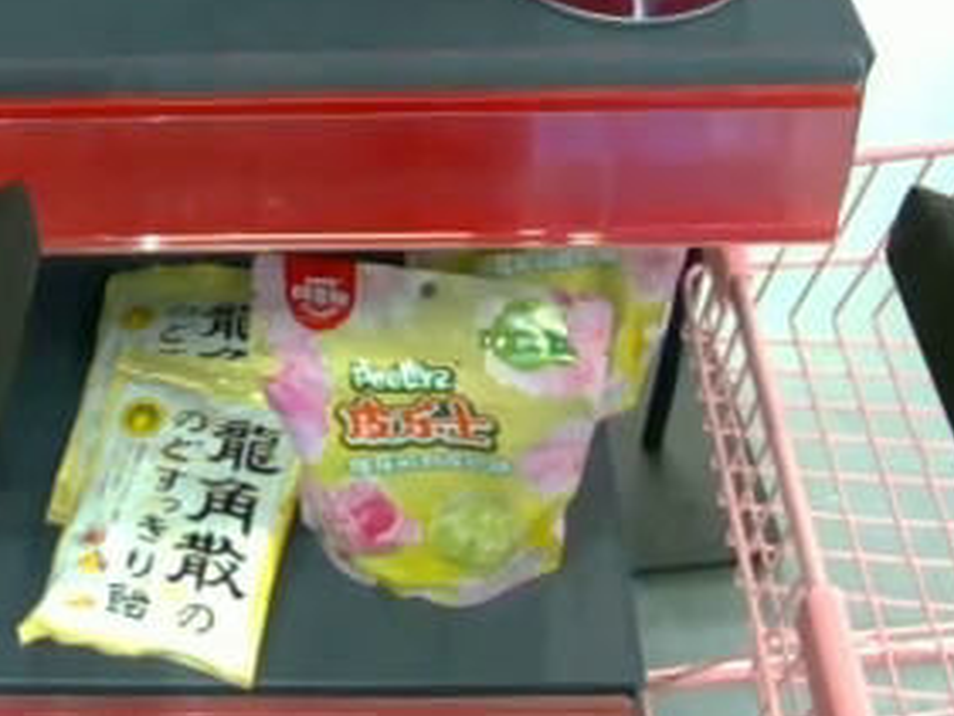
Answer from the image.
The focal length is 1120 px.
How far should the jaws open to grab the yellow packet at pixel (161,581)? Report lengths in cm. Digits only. 11.8
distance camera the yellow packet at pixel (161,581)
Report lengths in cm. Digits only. 60.5
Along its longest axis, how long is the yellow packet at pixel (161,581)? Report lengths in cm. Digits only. 16.7
